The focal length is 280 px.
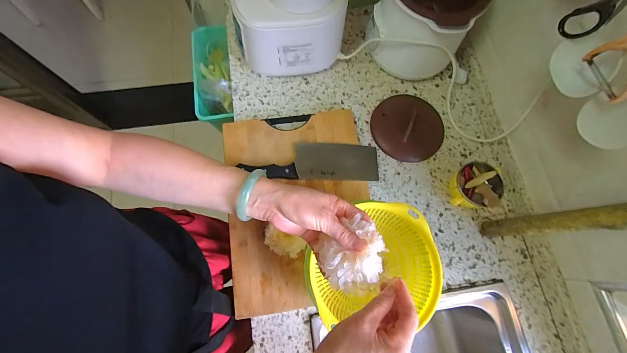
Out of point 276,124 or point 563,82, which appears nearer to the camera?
point 563,82

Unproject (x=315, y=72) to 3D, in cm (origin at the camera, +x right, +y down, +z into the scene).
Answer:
(0.5, -25.3, 67.1)

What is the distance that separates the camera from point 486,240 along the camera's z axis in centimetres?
58.0

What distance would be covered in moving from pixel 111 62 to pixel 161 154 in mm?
2338

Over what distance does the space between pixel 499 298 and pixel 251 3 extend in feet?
2.471

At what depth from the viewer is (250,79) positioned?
0.669 m

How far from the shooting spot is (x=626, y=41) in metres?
0.277

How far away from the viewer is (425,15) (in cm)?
49.3

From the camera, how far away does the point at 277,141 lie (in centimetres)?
59.8

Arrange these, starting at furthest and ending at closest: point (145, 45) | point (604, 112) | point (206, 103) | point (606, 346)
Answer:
point (145, 45)
point (206, 103)
point (606, 346)
point (604, 112)

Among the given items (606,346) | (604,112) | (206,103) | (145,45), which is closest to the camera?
(604,112)

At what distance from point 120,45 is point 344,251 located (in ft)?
8.109

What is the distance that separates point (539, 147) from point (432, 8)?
337 mm

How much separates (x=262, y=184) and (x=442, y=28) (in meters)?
0.439

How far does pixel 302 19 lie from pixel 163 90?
122.3cm

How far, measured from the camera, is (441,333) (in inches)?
27.71

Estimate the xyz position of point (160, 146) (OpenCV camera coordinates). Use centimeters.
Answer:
(-18.6, -3.6, 33.5)

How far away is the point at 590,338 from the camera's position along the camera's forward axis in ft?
1.602

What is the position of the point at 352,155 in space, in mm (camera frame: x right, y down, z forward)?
(83, -46, 590)

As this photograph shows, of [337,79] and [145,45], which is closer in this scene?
[337,79]

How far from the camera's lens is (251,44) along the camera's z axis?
0.574 m

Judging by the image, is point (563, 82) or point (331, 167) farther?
point (331, 167)

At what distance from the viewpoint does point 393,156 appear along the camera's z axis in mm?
625
